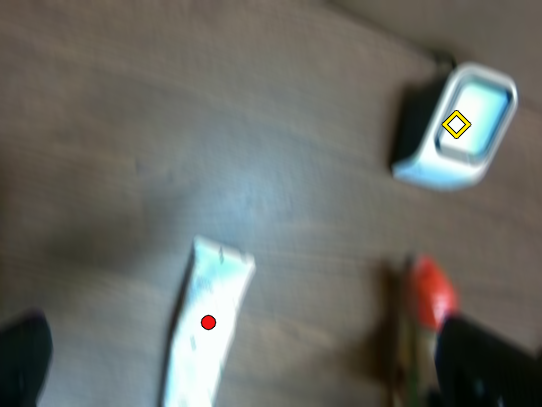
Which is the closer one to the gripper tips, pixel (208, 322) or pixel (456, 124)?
pixel (208, 322)
